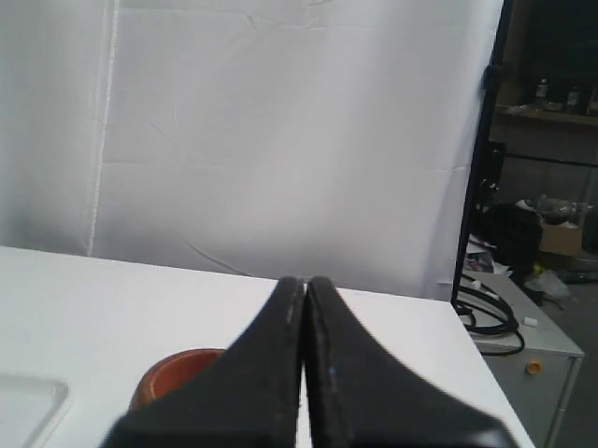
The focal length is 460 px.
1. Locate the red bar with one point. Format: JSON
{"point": null}
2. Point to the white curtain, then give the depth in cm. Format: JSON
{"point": [280, 140], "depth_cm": 77.4}
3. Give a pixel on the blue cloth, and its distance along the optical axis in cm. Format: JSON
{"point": null, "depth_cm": null}
